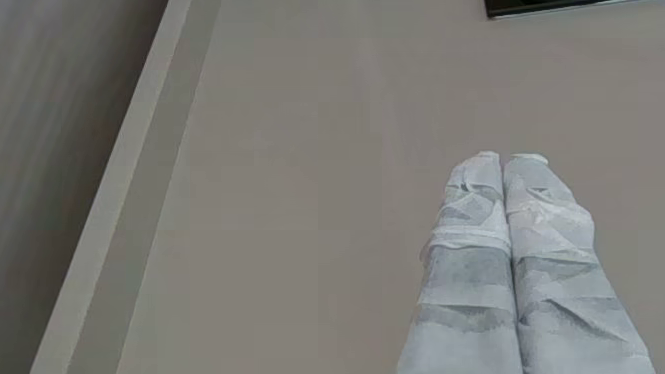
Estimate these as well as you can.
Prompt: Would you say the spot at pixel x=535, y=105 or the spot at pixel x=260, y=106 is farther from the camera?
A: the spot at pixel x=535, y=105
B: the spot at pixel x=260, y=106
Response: B

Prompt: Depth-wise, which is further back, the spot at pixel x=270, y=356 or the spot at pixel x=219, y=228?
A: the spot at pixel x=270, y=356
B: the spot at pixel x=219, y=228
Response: B

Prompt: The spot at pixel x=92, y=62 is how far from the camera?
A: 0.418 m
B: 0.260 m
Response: A

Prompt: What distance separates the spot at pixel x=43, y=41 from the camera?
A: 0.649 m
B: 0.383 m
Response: B

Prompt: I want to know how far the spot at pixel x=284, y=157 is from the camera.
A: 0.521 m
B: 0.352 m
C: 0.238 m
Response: B

